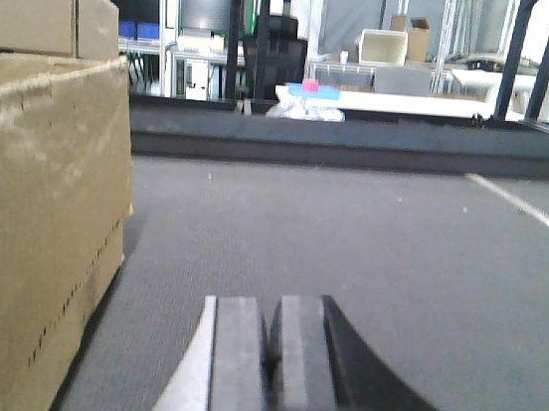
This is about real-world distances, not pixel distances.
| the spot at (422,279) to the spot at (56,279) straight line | 36.7 centimetres |
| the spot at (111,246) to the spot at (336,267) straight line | 23.3 centimetres |
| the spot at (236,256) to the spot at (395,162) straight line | 49.5 centimetres |
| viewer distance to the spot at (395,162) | 92.4 centimetres |
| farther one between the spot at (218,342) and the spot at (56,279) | The spot at (56,279) |
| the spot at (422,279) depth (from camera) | 51.9 centimetres |
